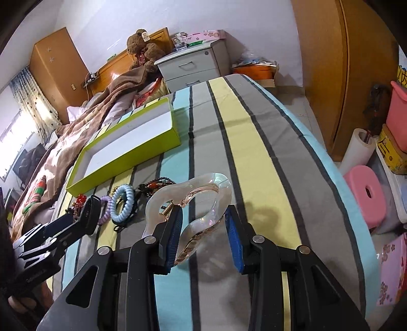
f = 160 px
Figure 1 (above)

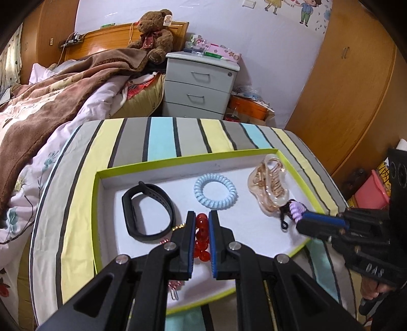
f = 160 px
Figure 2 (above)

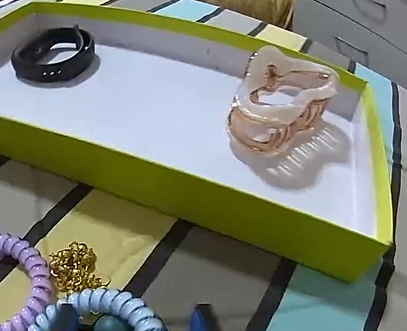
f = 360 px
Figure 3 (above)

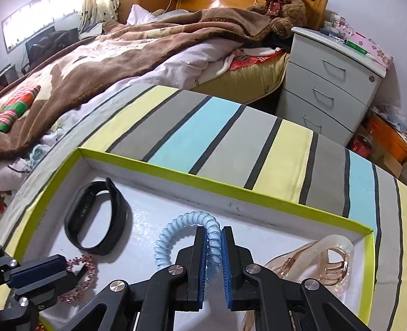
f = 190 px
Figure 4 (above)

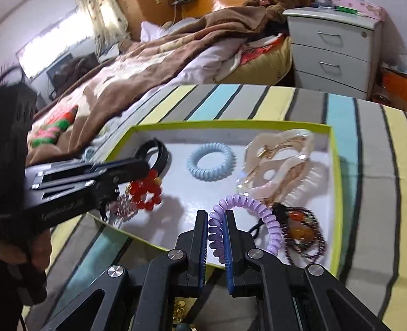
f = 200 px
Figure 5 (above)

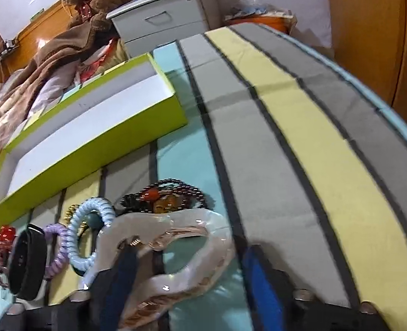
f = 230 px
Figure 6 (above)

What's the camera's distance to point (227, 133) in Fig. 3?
0.214 m.
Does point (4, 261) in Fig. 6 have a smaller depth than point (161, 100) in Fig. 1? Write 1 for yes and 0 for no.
1
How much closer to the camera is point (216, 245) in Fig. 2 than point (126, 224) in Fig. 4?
0.061 m.
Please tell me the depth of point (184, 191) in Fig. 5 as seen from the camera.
0.212 m.
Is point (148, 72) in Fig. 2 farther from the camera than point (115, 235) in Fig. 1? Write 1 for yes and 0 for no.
1
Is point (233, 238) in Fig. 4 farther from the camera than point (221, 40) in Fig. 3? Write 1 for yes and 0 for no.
0
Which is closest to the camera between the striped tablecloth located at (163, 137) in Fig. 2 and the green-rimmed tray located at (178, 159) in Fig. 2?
The green-rimmed tray.
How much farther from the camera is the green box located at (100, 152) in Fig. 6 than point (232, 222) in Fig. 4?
0.057 m.
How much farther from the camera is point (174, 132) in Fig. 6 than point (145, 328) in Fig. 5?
0.172 m.
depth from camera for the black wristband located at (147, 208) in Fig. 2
0.167 m.
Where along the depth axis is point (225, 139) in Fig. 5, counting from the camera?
0.238 m.
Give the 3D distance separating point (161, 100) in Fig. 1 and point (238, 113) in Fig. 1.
0.178 m.
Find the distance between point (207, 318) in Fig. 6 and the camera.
0.104 m.
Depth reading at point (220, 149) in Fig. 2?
0.269 m.
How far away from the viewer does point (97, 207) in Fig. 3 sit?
0.162 m.
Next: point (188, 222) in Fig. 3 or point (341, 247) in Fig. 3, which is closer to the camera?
Point (341, 247) in Fig. 3.
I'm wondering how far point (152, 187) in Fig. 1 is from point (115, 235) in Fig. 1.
0.085 m.
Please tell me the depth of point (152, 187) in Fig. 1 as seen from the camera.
0.193 m.
